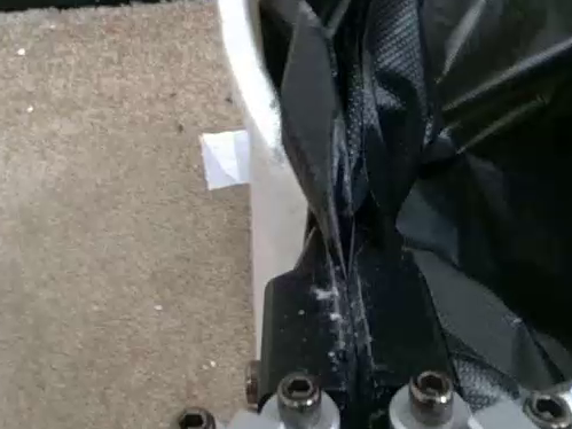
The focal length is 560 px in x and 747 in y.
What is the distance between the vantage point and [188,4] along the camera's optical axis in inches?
23.14

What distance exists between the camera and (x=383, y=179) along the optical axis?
15.7cm

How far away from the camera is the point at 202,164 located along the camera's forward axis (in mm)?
494

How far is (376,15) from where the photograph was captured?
0.154m

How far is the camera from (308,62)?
151 mm

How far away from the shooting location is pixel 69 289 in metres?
0.427

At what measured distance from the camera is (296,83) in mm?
151

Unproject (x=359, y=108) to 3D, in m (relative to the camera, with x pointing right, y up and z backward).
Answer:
(0.020, 0.022, -0.156)

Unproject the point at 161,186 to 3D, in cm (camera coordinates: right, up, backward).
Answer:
(-10.7, 1.8, -47.8)

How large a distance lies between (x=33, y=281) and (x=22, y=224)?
43mm

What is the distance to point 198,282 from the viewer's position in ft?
1.439

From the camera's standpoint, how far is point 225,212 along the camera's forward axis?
0.471 m

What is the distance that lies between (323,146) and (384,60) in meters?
0.027

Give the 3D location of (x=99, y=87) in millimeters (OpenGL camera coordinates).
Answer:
(-174, 88, -522)

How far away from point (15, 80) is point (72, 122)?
0.221 ft
